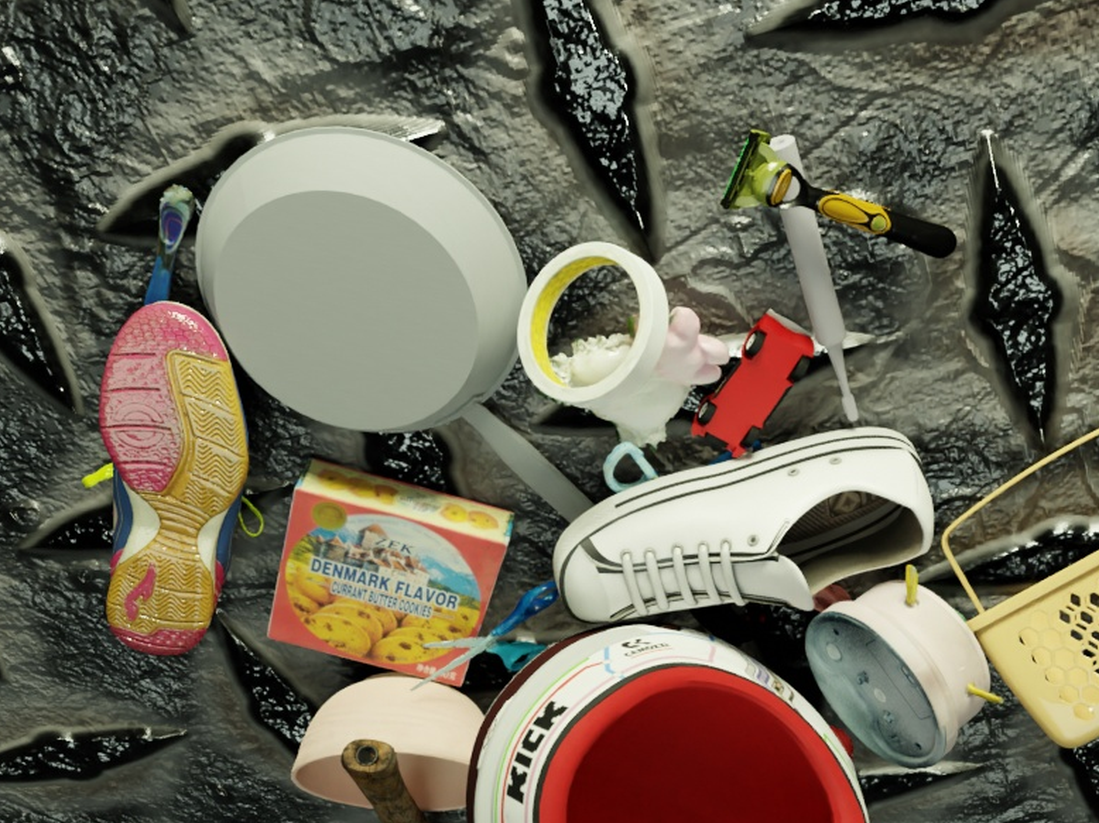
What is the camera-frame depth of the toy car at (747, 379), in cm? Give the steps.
Opposite edges: (795, 324), (717, 440)
Actual span across the line of sight ≈ 8.5 cm
Span in the image = √((795 - 717)² + (440 - 324)²) = 140 px
Focal length ≈ 1300 px
Distance = focal length × actual span / span in the image = 1300 × 8.5 / 140 = 78.9 cm
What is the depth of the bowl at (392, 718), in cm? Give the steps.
Opposite edges: (300, 742), (474, 742)
Actual span across the line of sight ≈ 12.8 cm
Span in the image = 474 - 300 = 174 px
Distance = focal length × actual span / span in the image = 1300 × 12.8 / 174 = 95.6 cm
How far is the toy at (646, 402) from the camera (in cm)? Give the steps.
Opposite edges: (594, 412), (696, 313)
Actual span across the line of sight ≈ 8.6 cm
Span in the image = √((696 - 594)² + (412 - 313)²) = 142 px
Distance = focal length × actual span / span in the image = 1300 × 8.6 / 142 = 78.7 cm
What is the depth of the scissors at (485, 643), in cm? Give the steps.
Opposite edges: (411, 687), (555, 584)
Actual span across the line of sight ≈ 12.3 cm
Span in the image = √((555 - 411)² + (687 - 584)²) = 177 px
Distance = focal length × actual span / span in the image = 1300 × 12.3 / 177 = 90.3 cm
